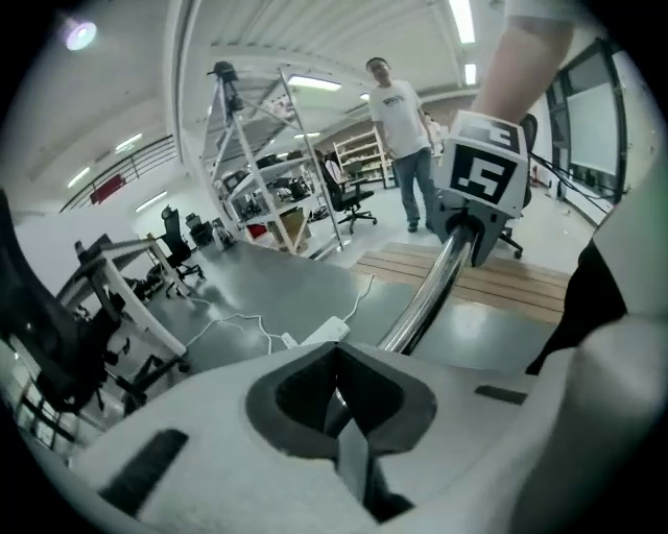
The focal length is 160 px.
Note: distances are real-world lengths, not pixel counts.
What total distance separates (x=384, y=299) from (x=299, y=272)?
1.952ft

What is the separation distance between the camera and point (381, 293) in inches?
26.00

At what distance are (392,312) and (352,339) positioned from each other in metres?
0.19

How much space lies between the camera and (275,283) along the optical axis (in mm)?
1006

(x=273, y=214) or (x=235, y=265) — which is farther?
(x=235, y=265)

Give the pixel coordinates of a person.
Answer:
(402, 126)

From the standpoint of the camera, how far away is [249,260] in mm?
1564

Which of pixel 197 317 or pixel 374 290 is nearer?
pixel 374 290

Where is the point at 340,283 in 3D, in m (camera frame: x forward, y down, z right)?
(0.801, 0.089, 0.036)

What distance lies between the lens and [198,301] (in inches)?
45.44

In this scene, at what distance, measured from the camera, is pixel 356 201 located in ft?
6.34

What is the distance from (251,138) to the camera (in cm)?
120.0

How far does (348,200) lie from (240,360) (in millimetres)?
1923

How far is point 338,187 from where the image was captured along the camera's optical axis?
1.93m

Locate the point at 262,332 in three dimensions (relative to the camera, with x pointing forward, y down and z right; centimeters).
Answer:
(66.8, 31.1, -33.3)

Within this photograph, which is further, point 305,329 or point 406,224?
point 406,224

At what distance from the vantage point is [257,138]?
1.27 meters

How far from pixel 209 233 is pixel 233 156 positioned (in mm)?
4307

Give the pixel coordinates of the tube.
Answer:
[423,304]
